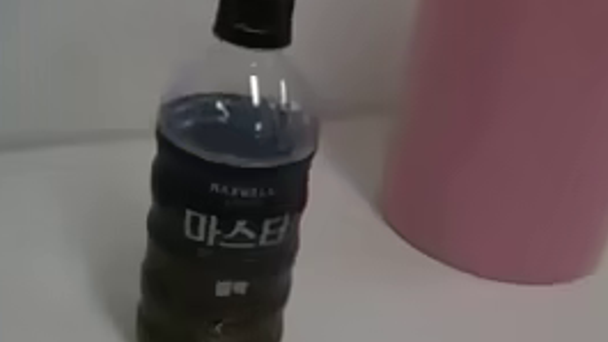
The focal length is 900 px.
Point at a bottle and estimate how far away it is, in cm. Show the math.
Pixel: (230, 184)
Opposite edges: (152, 171), (309, 191)
Size in the image = √((309 - 152)² + (191 - 171)²) = 158 px
Physical size ≈ 6.6 cm
Depth = focal length × physical size / size in the image = 900 × 6.6 / 158 = 37.6 cm
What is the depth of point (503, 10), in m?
0.47
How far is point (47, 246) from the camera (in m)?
0.49
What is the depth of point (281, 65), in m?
0.37
